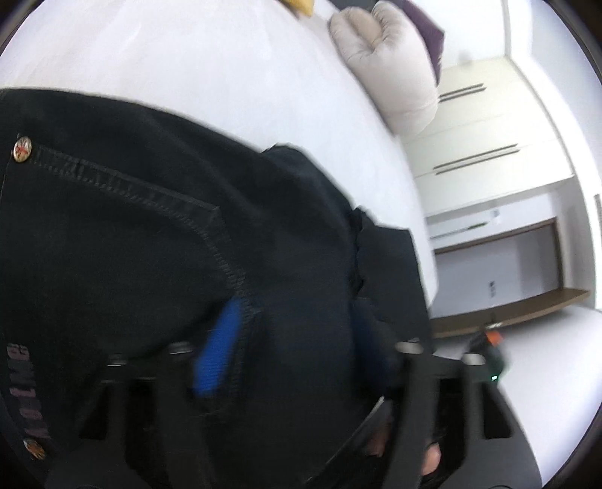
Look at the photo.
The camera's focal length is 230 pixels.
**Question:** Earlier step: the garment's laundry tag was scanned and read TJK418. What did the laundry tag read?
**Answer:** The laundry tag read TJK418.

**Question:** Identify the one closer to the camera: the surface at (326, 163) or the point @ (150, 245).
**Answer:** The point @ (150, 245).

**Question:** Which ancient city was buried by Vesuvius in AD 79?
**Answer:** Pompeii was buried when Mount Vesuvius erupted in AD 79.

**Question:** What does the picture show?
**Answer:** A wide-angle view from a gripper shows a dark denim-like garment spread over a white surface, with a pale cushion and white drawers in the background.

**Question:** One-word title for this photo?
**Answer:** Denim

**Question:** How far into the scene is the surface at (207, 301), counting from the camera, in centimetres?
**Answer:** 11.3 cm.

